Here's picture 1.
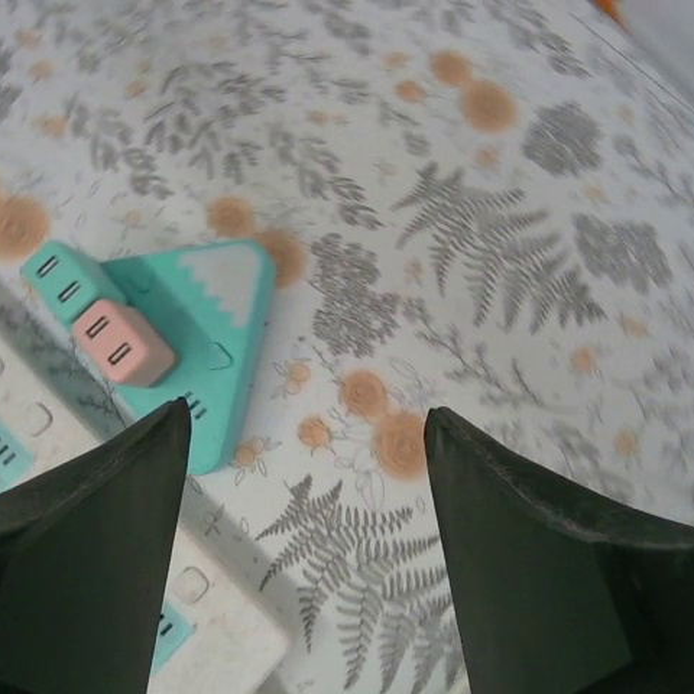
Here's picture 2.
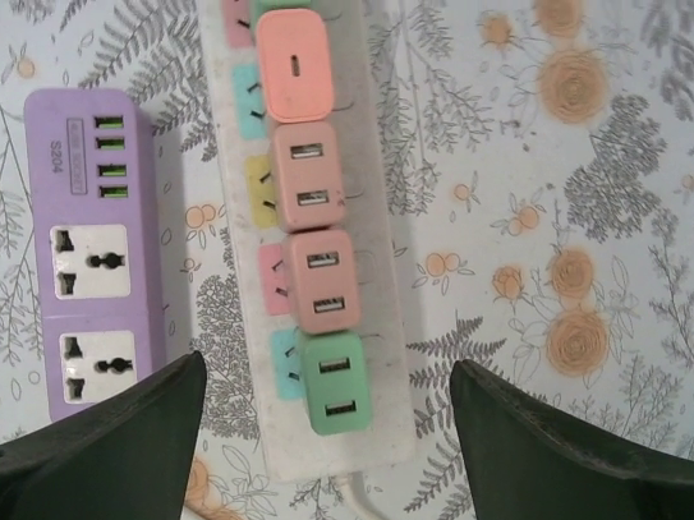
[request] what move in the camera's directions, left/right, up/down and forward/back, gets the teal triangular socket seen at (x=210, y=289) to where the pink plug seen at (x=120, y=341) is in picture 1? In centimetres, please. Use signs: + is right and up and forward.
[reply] (-3.6, -3.0, -4.6)
